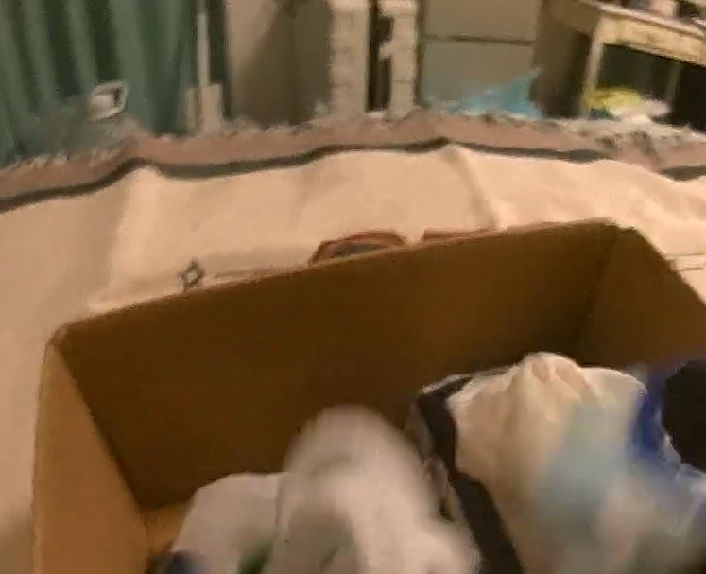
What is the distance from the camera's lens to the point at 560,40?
6.164 ft

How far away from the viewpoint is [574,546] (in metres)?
0.157

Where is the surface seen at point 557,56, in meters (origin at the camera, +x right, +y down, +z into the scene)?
(0.726, -0.867, 1.919)

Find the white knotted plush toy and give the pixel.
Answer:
(360, 559)

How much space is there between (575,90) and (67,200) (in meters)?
1.914

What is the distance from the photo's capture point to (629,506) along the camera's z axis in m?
0.157

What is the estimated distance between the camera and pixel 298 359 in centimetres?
20.4

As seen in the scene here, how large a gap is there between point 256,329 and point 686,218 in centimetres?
41.2

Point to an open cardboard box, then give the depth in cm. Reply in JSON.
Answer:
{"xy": [335, 321], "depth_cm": 20.1}

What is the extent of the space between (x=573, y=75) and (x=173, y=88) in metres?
1.384

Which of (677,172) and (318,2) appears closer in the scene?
(677,172)

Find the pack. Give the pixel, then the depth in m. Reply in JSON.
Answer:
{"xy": [568, 472], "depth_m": 0.158}

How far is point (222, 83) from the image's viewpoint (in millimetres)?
1923

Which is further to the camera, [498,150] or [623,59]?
[623,59]

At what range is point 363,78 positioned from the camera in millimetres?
1644

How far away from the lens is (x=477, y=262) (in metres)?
0.207

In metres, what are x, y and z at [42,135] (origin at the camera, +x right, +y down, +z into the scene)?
(-1.038, -0.571, 1.763)

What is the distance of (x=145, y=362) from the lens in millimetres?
182

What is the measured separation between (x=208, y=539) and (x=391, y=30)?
5.368ft

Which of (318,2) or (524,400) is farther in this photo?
(318,2)
